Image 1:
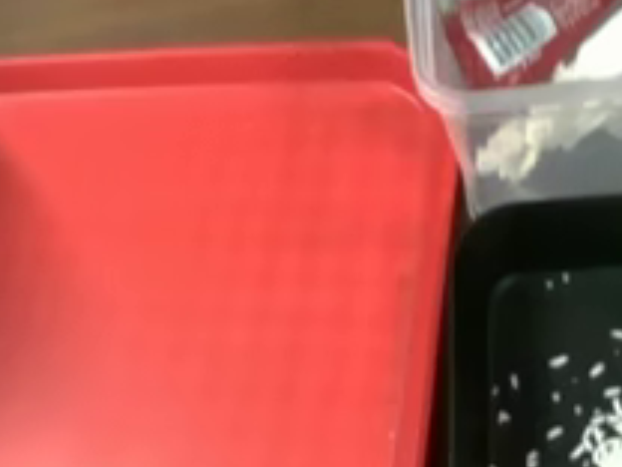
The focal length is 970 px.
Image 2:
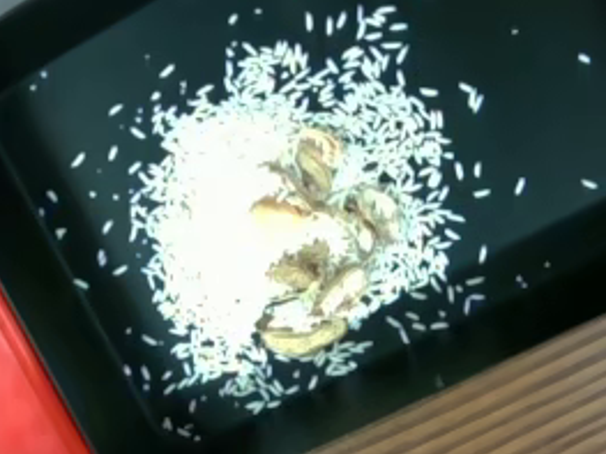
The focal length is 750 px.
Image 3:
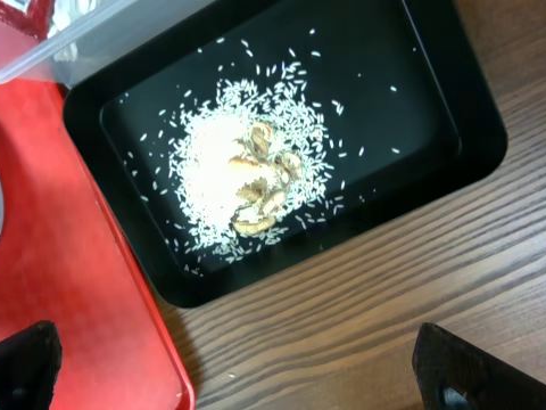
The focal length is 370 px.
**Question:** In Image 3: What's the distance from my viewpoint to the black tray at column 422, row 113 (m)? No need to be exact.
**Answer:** About 0.29 meters from the camera.

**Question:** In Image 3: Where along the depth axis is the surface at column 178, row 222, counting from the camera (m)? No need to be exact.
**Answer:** Looks like 0.30 meters.

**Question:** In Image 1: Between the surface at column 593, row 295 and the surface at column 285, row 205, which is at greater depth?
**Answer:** My answer is the surface at column 285, row 205.

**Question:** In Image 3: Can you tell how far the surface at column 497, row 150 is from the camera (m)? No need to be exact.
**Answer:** About 0.26 meters from the camera.

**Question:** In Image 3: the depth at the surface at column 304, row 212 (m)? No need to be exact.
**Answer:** Maybe 0.30 meters.

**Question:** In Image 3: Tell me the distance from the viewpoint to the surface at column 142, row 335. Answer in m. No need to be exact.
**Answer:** The surface at column 142, row 335 sits about 0.33 meters away.

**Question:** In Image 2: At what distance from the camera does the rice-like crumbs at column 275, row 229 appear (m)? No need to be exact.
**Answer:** I'd estimate 0.29 meters.

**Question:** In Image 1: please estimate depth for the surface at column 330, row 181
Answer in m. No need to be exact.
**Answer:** Its depth is about 0.44 meters.

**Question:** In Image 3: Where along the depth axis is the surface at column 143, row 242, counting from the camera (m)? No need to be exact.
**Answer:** About 0.29 meters from the camera.

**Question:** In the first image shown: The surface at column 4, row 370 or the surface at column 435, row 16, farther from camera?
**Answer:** I think the surface at column 4, row 370.

